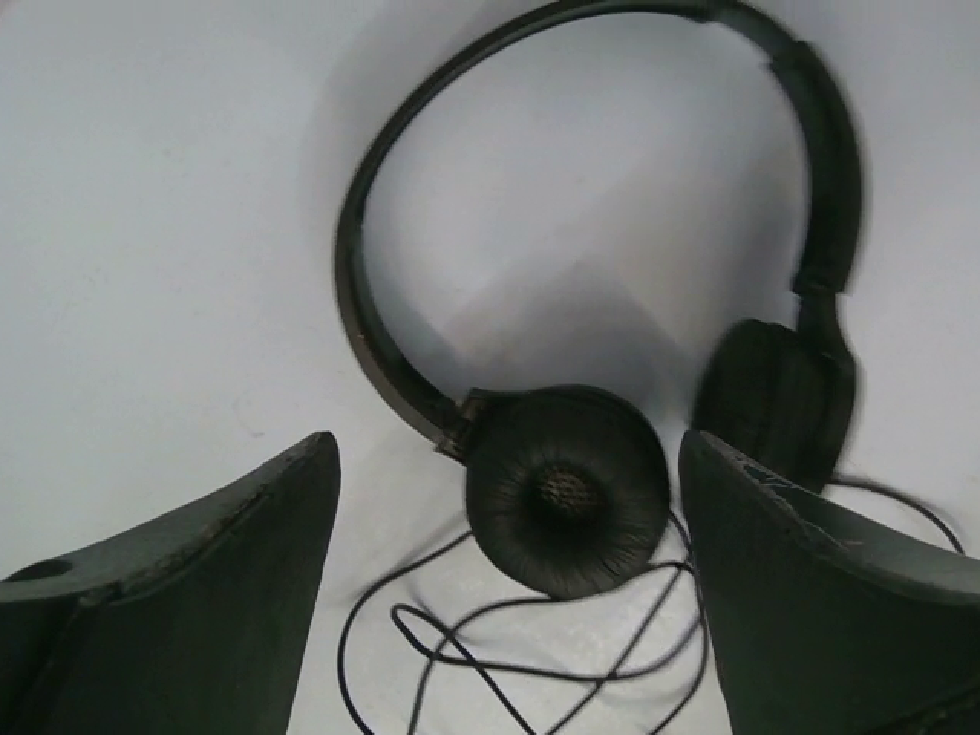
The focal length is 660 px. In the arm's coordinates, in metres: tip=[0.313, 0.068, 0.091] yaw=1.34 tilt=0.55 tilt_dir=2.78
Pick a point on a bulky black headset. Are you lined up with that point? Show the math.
Bulky black headset: pixel (558, 450)
Spot straight below the gripper: (494, 343)
Gap right in the picture ≈ 0.017 m
Gap up in the picture ≈ -0.024 m
Picture right, in the arm's axes = (cos(yaw), sin(yaw)) = (cos(1.34), sin(1.34)) = (0.229, 0.973)
Picture up, in the arm's axes = (-sin(yaw), cos(yaw)) = (-0.973, 0.229)
Move = gap right * picture right + gap up * picture up = 0.017 * (0.229, 0.973) + (-0.024) * (-0.973, 0.229) = (0.027, 0.011) m
Goal = tip + move = (0.313, 0.068) + (0.027, 0.011) = (0.340, 0.079) m
Length of the move = sqrt(0.027^2 + 0.011^2) = 0.029 m
Lined up (within 0.02 m)? 0.029 >= 0.02, so no
